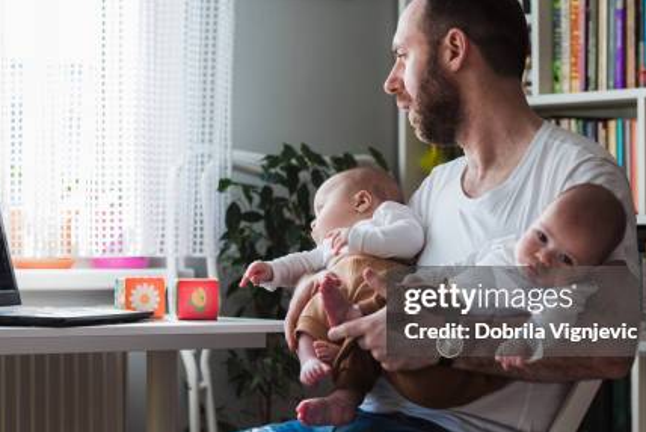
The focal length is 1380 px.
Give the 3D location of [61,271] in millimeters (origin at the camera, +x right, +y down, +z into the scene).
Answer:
(-595, 125, 3139)

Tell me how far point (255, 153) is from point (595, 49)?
87 centimetres

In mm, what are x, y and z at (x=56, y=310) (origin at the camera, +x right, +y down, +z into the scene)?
(-477, 169, 2477)

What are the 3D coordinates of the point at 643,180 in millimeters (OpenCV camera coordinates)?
(718, -79, 3110)

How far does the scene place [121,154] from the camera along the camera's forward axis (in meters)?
3.16

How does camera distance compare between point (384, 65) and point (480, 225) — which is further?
point (384, 65)

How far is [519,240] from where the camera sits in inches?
57.9

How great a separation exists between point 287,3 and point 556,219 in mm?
2210

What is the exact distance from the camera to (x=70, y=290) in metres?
3.14

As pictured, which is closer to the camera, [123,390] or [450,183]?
[450,183]

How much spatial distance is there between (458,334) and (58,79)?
1.76 metres

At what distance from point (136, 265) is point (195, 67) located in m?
0.49

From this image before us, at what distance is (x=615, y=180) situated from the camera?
1.50 meters

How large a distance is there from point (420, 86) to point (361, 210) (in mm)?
289

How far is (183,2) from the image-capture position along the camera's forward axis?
3227 millimetres

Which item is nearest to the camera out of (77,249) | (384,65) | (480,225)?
(480,225)

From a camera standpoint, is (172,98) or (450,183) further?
(172,98)

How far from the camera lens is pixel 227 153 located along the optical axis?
3.31 m

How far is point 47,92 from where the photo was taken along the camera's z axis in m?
3.03

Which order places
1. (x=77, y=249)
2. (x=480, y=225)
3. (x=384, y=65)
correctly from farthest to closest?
(x=384, y=65) > (x=77, y=249) > (x=480, y=225)

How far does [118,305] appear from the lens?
104 inches

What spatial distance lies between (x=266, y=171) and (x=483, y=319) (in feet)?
6.10

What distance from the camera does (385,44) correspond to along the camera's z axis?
374 centimetres
